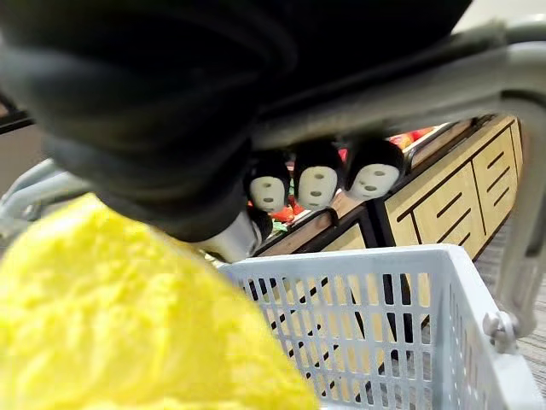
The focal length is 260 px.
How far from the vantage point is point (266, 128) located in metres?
0.068

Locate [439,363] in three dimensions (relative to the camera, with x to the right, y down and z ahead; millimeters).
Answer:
(152, 130, 225)

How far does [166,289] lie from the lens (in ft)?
0.275

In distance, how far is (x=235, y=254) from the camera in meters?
0.102

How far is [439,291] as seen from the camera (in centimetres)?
21.9

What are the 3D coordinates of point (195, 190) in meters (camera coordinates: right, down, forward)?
(-0.017, -0.006, 0.063)

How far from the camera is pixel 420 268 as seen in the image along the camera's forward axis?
0.234m

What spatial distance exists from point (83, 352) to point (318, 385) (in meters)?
0.291

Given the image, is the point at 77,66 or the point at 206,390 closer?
the point at 77,66

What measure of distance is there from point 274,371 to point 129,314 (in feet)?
0.161

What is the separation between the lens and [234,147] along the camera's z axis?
0.061 m

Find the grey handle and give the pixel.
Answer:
(409,102)

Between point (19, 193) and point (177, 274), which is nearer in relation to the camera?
point (177, 274)

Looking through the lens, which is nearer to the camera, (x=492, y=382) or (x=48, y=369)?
(x=48, y=369)

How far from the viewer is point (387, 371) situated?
0.260 metres

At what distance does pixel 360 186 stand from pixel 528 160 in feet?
0.139

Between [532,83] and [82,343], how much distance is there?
0.398 ft

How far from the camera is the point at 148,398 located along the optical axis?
0.240 feet
